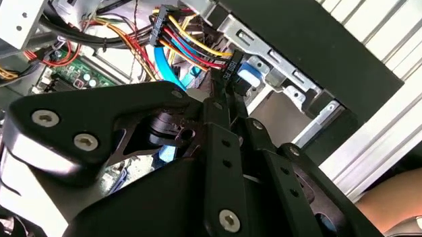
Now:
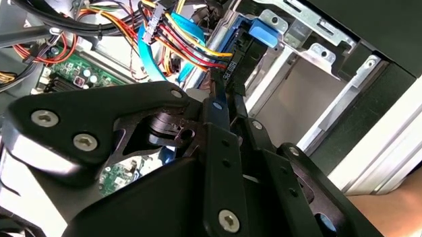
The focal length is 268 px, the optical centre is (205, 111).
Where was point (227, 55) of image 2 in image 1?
moved
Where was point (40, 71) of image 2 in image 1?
[42, 70]
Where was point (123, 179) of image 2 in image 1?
[111, 176]
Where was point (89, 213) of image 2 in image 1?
on the gripper
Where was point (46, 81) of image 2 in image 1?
[48, 81]
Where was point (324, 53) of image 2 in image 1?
[296, 94]
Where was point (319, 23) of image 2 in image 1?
[293, 73]
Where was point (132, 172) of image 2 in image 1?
[120, 169]
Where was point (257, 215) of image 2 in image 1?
on the gripper
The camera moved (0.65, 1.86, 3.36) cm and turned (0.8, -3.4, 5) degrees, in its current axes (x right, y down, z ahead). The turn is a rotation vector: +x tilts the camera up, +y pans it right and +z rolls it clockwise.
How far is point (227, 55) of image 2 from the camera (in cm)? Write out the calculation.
In image 1: it moved, so can't triangulate
Estimated depth ~ 16.8 cm
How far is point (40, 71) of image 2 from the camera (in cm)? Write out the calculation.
In image 1: (42, 70)
Lens distortion: small
Without the rotation = (42, 70) rotated by (-0.8, 3.4, -5) degrees = (61, 88)
Disparity in x = 61 - 40 = 21 px
Pixels from centre = 61 - 205 = -144 px
Depth = (focal length * move right - pixels from centre * move ahead) / disparity = (268 * 0.65 - (-144) * 3.36) / 21 = (174.2 - (-483.84)) / 21 = 658.04 / 21 = 31.3 cm
